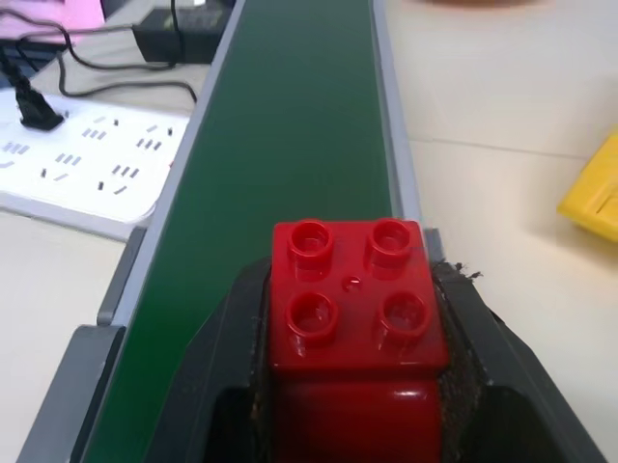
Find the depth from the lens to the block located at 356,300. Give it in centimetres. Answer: 7.7cm
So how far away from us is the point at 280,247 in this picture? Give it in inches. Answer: 3.5in
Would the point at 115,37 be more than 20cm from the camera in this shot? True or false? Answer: true
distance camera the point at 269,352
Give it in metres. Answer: 0.071m
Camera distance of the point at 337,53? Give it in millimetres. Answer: 211mm
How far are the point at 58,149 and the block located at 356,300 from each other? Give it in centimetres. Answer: 26.1cm
